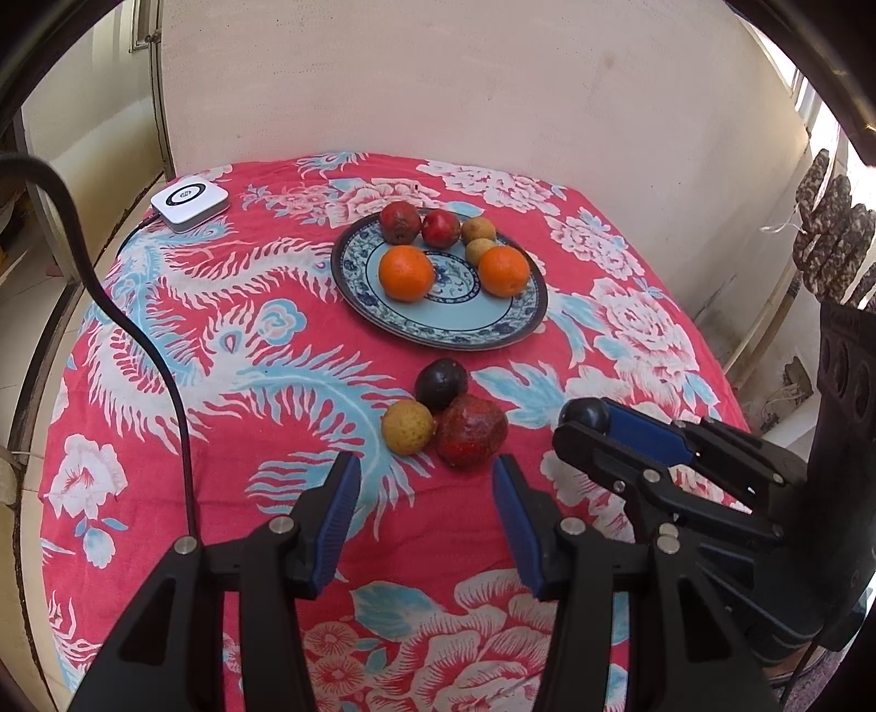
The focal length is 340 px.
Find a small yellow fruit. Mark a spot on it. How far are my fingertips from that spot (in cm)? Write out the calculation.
Where the fingertips would meet: pixel (422, 462), depth ≈ 13.1 cm
Small yellow fruit: pixel (405, 424), depth ≈ 14.2 cm
Forward = object depth - fingertip depth = 14.2 - 13.1 = 1.1 cm
Right of the fingertips ≈ -0.7 cm
Down from the fingertips ≈ -1.4 cm
Distance = √(forward² + right² + down²) = √(1.1² + (-0.7)² + (-1.4)²) = 1.9 cm
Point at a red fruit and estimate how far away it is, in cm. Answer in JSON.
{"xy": [442, 228], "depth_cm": 22.2}
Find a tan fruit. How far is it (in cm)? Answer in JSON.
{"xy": [476, 248], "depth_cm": 22.5}
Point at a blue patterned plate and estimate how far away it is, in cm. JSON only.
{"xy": [457, 315], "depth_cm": 20.6}
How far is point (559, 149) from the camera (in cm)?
35.6
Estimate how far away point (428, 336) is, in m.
0.187
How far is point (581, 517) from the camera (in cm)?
14.9
